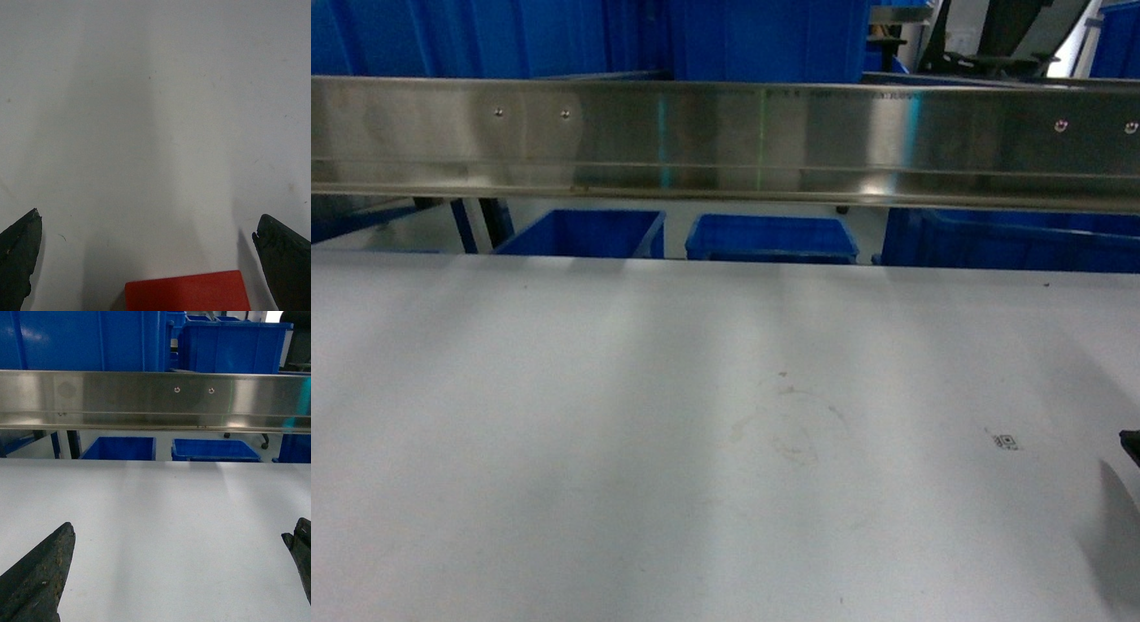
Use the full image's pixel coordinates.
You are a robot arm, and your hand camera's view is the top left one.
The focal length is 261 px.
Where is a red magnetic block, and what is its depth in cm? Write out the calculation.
Location: (185, 291)
Edges: (124, 290), (246, 290)
Size in the image = 246 − 124 = 122 px
True size ≈ 4.0 cm
Depth = focal length × true size ÷ size in the image = 261 × 4.0 ÷ 122 = 8.6 cm
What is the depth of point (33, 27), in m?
0.185
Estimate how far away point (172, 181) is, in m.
0.127
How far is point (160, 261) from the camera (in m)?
0.111
